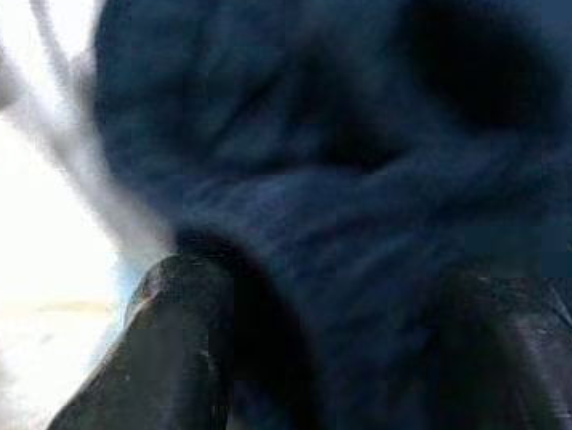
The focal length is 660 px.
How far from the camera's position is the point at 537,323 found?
6.9 centimetres

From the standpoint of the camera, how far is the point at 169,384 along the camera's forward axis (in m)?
0.062

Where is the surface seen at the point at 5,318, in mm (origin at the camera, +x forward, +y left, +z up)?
(737, 322, -119)

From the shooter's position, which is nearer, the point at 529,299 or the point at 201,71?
the point at 529,299

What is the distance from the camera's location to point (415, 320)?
8.7 centimetres

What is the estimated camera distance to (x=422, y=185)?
0.094 metres

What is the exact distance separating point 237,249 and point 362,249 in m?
0.017

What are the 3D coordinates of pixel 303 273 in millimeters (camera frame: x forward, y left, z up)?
(84, -2, -8)

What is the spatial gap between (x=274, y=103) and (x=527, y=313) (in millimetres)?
67

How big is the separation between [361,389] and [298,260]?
1.9 cm

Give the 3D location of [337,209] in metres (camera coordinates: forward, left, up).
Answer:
(0.088, -0.007, 0.001)

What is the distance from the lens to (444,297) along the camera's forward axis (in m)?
0.080

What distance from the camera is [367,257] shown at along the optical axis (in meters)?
0.087

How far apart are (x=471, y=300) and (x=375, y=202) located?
0.021 m

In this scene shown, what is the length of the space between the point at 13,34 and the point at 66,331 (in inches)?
25.12

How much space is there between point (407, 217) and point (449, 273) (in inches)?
0.54

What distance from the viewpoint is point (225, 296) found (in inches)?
3.01

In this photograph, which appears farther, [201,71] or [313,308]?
[201,71]

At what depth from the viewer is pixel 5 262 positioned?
757mm

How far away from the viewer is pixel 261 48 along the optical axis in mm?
128
